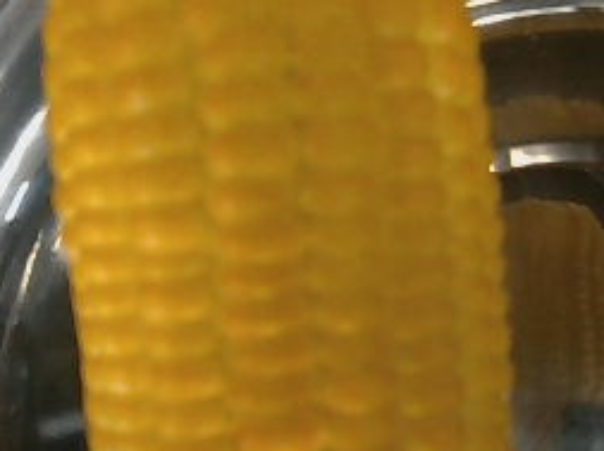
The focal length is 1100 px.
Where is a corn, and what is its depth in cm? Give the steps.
Position in the image: (278, 189)
Opposite edges: (84, 374), (505, 332)
Size in pixels = sqrt((505 - 84)**2 + (374 - 332)**2) = 423 px
True size ~ 4.6 cm
Distance = focal length * true size / size in pixels = 1100 * 4.6 / 423 = 12.0 cm
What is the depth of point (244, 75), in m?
0.109
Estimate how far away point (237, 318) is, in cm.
11.2
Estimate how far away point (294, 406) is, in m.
0.112
